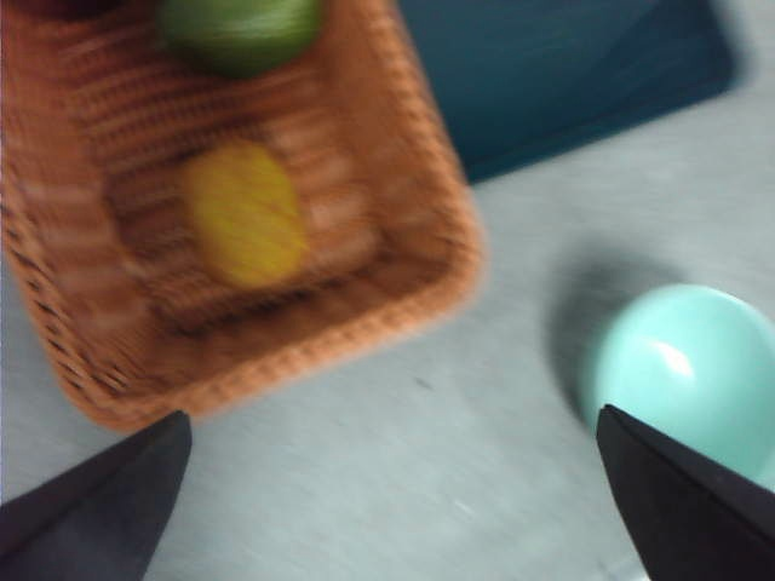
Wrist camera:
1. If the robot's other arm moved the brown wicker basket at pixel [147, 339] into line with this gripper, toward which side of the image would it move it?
Right
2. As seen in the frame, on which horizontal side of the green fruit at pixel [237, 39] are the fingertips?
Right
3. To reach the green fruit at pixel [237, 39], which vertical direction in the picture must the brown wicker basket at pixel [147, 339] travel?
Up
